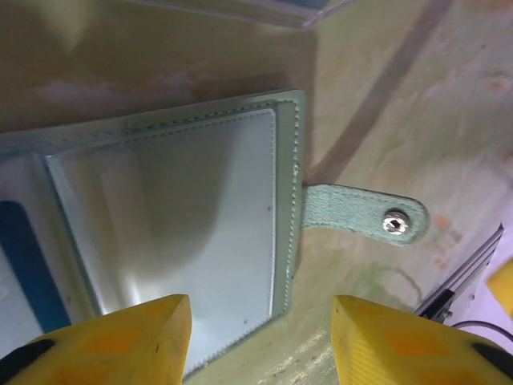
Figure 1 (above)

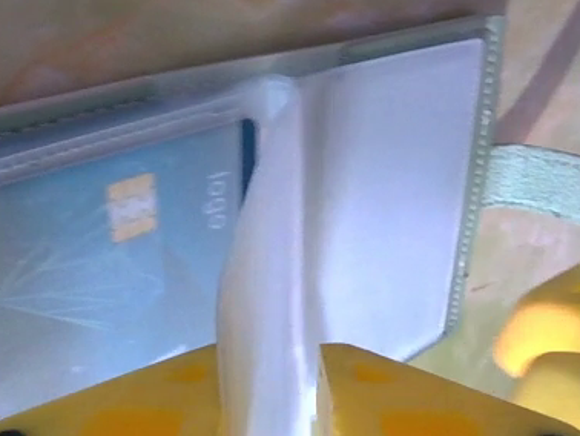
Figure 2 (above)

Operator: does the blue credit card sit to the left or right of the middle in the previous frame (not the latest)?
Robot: left
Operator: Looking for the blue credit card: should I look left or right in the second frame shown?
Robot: left
